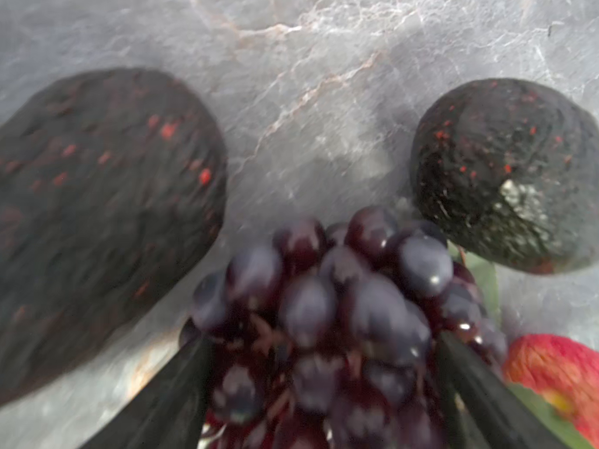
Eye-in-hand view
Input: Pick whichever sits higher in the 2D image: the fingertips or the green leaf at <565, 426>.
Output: the fingertips
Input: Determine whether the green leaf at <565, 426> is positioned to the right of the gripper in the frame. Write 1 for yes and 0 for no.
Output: 1
